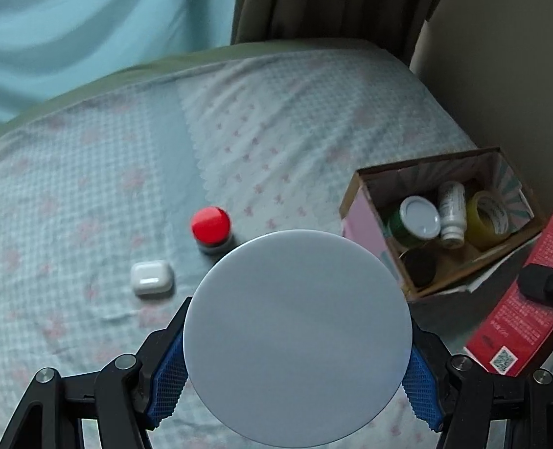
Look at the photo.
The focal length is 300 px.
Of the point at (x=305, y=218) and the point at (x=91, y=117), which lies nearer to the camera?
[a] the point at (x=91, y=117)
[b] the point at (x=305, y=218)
[b] the point at (x=305, y=218)
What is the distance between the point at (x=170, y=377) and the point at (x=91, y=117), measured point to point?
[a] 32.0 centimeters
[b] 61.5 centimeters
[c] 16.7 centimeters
[b] 61.5 centimeters
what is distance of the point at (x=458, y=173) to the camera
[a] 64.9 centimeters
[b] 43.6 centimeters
[b] 43.6 centimeters
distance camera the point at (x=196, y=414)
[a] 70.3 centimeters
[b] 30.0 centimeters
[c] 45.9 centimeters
[b] 30.0 centimeters
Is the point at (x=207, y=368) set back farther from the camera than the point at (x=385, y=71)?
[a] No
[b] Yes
[a] No
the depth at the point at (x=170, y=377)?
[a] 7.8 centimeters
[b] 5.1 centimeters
[a] 7.8 centimeters
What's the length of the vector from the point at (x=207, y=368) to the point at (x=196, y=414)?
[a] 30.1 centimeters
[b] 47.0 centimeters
[a] 30.1 centimeters
